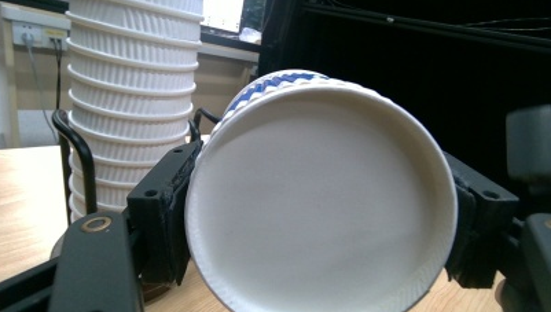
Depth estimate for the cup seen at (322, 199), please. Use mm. 80 millimeters
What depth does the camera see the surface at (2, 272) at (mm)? 219 millimeters
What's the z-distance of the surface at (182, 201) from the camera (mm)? 83 millimeters
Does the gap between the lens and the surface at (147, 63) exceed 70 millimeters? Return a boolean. true
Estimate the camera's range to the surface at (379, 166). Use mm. 79 millimeters
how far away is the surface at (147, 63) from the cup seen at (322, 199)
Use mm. 136 millimeters
